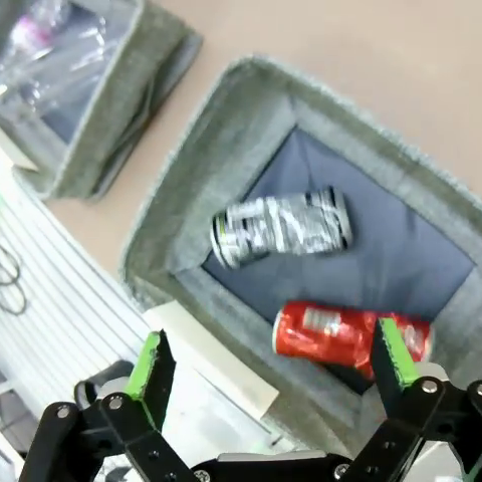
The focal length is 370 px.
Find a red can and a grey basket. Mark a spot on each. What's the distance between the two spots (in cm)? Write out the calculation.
Red can: at (314, 331), depth ~ 28.2 cm
Grey basket: at (158, 47), depth ~ 29.3 cm
Difference across the image ~ 28.4 cm
Depth difference = 29.3 - 28.2 = 1.1 cm
Distance = sqrt(difference across the image**2 + depth difference**2) = sqrt(28.4**2 + 1.1**2) = 28.4 cm
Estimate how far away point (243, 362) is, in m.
0.31
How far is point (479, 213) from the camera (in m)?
0.21
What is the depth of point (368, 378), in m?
0.32
